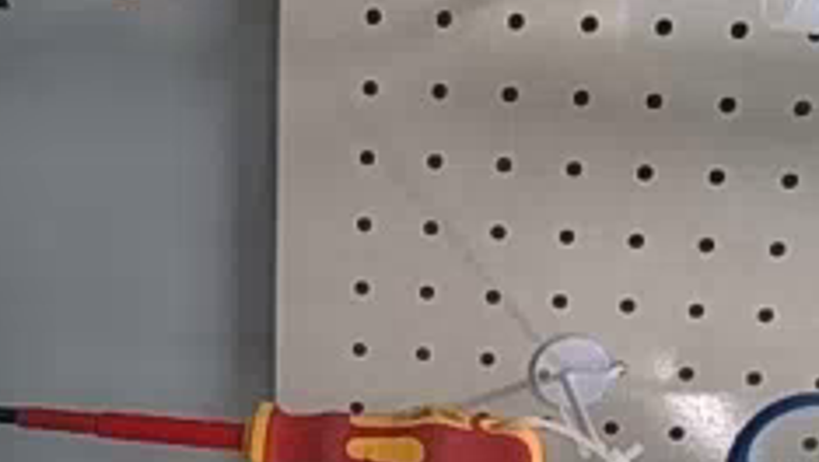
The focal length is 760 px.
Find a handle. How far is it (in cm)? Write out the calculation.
Position in the image: (446, 456)
Edges: (249, 449), (539, 460)
Size in pixels = √((539 − 249)² + (460 − 449)²) = 290 px
Physical size ≈ 9.6 cm
Distance from the camera = focal length × physical size ÷ size in pixels = 760 × 9.6 ÷ 290 = 25.2 cm
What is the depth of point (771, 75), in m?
0.298
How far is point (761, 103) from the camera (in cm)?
30.0
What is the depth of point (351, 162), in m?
0.327
